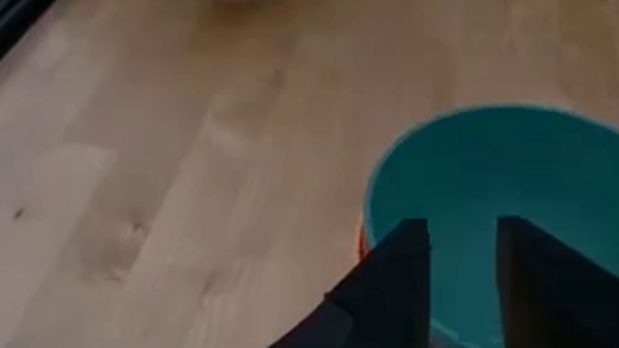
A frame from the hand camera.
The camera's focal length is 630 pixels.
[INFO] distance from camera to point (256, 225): 39 centimetres
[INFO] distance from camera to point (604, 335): 6 centimetres
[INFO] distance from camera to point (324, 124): 44 centimetres
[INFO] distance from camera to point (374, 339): 6 centimetres
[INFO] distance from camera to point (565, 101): 45 centimetres
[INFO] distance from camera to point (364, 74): 48 centimetres
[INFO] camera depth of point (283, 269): 36 centimetres
